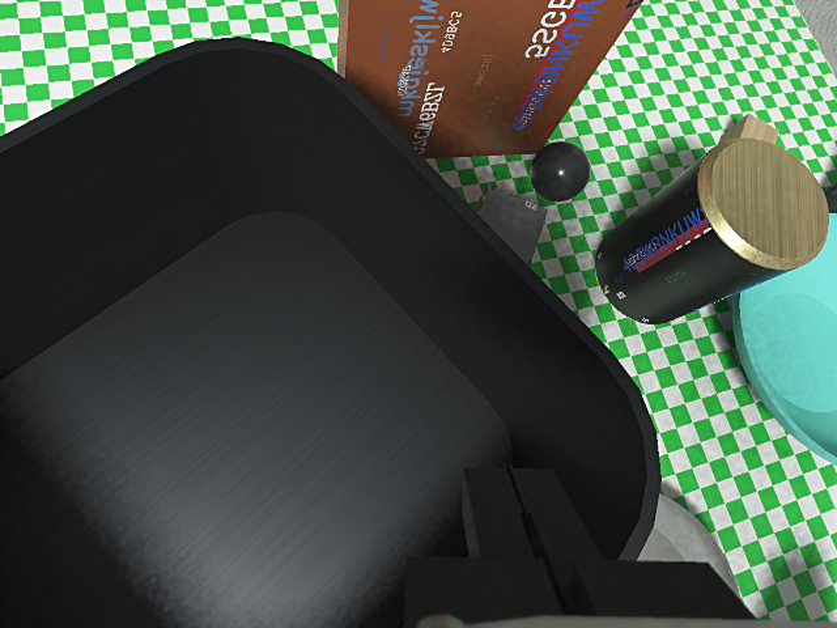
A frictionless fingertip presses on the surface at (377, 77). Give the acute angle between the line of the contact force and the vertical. ~90°
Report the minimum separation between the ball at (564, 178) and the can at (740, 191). ~3.4 centimetres
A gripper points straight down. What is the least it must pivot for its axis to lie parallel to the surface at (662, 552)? ~90°
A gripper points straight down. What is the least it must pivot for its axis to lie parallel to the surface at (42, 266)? ~0°
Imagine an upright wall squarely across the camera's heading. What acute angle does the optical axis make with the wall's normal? ~70°
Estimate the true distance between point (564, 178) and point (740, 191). ~10.4 centimetres
